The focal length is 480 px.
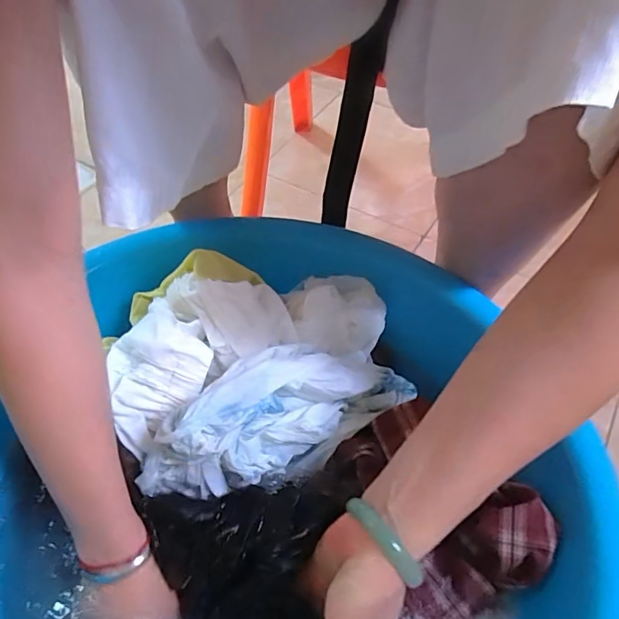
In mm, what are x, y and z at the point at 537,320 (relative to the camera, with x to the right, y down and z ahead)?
(132, 10, 303)

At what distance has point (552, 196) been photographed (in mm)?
322

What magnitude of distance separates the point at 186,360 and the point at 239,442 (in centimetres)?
7.8

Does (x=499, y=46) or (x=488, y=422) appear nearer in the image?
(x=499, y=46)

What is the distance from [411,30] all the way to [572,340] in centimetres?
20.2

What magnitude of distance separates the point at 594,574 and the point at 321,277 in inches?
12.75

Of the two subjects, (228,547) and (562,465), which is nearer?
(228,547)

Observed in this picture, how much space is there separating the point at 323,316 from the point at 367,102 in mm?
211

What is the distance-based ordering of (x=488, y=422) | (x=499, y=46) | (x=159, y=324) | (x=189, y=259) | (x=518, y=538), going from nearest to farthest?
(x=499, y=46) → (x=488, y=422) → (x=518, y=538) → (x=159, y=324) → (x=189, y=259)

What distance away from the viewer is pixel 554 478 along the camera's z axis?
351 millimetres

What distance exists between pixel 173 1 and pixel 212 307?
0.676 ft

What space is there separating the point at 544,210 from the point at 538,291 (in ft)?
0.179

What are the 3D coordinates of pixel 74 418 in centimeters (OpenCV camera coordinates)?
(-15.0, 7.0, 28.1)

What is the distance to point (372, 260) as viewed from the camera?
49.5cm

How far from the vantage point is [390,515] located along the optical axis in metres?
0.296

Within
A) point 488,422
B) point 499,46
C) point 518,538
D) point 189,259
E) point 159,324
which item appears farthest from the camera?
point 189,259

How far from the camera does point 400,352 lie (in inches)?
18.58

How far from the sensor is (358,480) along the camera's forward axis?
0.380m

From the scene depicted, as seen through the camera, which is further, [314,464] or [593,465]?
[314,464]

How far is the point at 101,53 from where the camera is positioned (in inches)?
9.73

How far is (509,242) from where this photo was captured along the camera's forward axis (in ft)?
1.246

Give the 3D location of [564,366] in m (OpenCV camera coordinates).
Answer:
(0.139, 0.035, 0.282)

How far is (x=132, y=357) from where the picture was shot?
38.9cm
